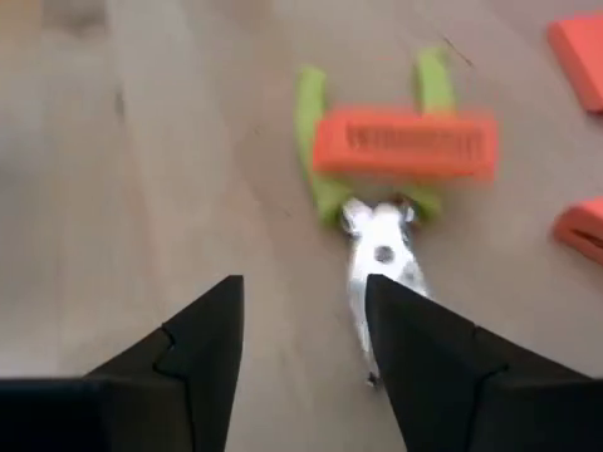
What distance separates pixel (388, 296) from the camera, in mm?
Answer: The depth is 92mm.
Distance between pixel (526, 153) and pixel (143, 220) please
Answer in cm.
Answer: approx 15.9cm
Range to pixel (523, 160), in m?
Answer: About 0.163m.
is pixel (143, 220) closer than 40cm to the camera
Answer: yep
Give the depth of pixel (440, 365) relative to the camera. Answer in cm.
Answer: 7.1cm, roughly.
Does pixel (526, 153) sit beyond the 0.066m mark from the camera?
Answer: yep
